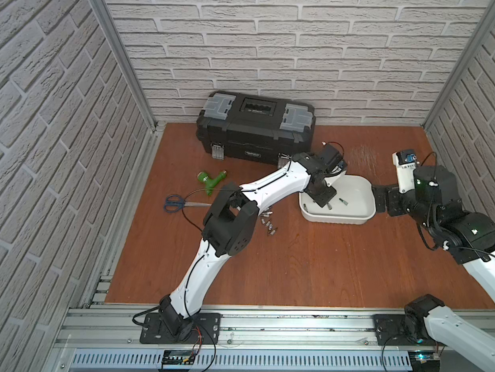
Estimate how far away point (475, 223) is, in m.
0.480
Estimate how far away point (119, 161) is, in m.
1.021
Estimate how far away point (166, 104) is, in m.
1.185
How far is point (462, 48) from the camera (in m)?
0.987
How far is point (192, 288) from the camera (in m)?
0.619
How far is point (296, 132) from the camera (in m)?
0.955
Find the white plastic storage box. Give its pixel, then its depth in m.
(354, 202), 0.984 m
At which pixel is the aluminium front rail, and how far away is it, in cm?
(266, 339), 74.1 cm
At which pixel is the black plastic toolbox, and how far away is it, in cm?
(232, 126), 98.2 cm
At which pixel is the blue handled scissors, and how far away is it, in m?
(173, 203), 0.987 m
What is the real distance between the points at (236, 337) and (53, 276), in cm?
48.4
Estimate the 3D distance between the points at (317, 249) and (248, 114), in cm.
50.5
